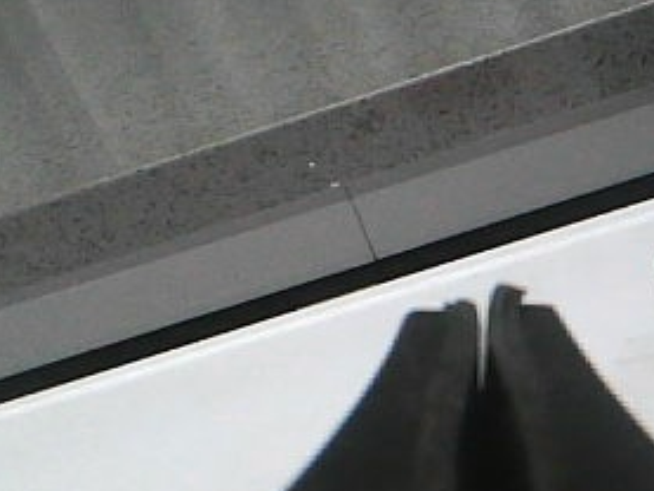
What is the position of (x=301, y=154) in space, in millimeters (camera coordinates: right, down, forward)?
(-12, -42, 546)

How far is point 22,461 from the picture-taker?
0.565 meters

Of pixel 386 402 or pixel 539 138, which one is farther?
pixel 539 138

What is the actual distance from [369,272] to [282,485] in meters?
0.137

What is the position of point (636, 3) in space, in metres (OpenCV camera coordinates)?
(0.138, -0.108, 0.500)

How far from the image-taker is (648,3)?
0.495 metres

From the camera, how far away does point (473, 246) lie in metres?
0.568

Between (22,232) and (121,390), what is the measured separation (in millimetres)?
89

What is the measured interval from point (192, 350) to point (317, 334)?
0.231ft

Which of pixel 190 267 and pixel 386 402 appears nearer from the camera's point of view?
pixel 386 402

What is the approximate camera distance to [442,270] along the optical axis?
0.565 metres

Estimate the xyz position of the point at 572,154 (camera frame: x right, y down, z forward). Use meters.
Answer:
(0.115, -0.042, 0.536)

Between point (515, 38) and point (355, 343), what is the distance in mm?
157

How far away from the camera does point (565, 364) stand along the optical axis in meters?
0.100

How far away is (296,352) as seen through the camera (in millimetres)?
552

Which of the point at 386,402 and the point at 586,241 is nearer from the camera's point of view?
the point at 386,402

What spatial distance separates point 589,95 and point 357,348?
15.6 centimetres

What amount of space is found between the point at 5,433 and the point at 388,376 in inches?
20.54

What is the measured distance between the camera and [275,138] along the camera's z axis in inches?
21.35

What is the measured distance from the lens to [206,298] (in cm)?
58.9

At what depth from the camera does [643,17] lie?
499 millimetres
